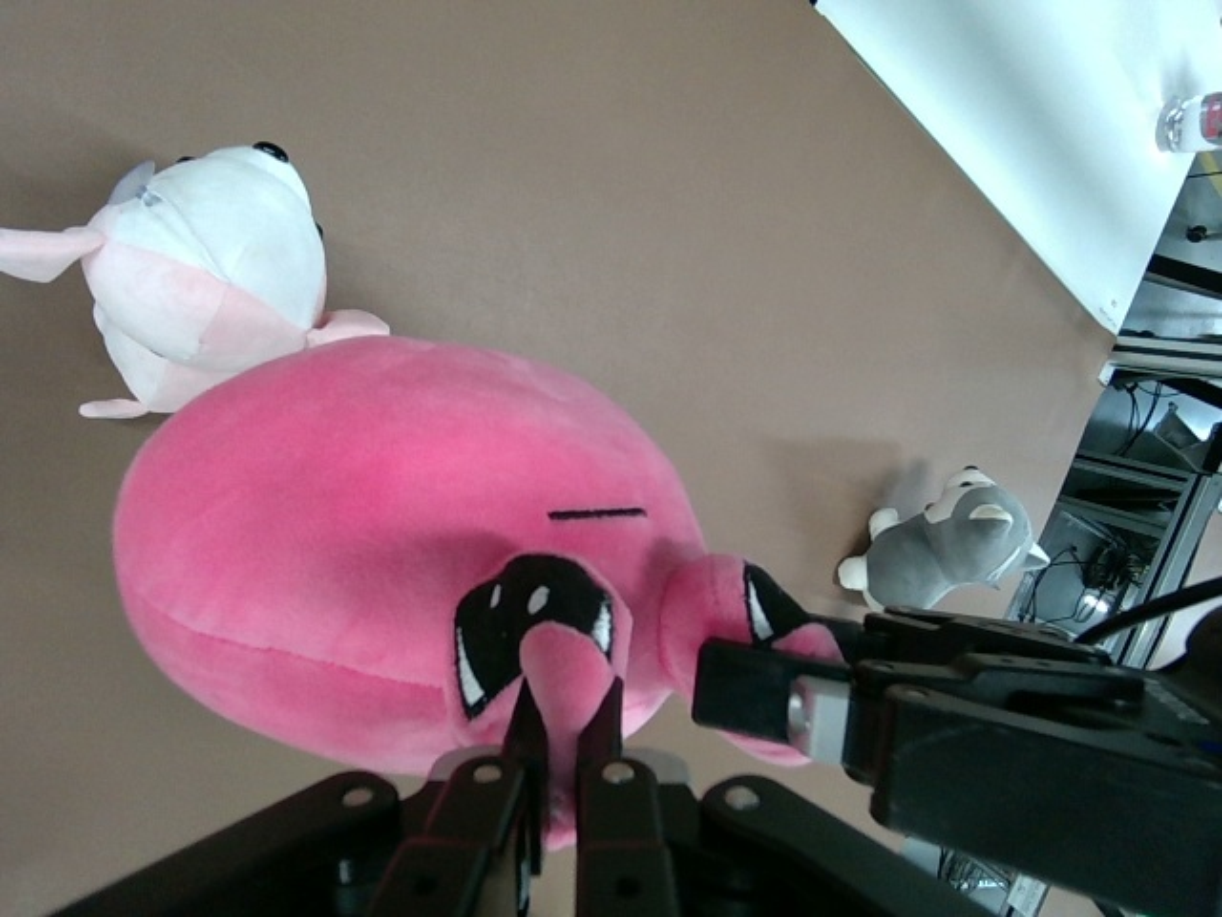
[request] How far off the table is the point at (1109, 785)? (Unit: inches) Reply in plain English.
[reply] Its height is 19.2 inches.
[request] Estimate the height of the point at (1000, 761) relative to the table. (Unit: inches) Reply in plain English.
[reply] Its height is 18.5 inches.
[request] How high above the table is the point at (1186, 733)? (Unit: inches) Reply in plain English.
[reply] Its height is 19.2 inches.
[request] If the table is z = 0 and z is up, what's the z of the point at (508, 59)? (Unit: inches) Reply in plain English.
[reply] Its height is 0.0 inches.
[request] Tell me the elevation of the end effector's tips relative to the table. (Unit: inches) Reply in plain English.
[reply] The tips are 16.5 inches up.
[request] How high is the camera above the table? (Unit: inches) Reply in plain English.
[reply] It's 21.4 inches up.
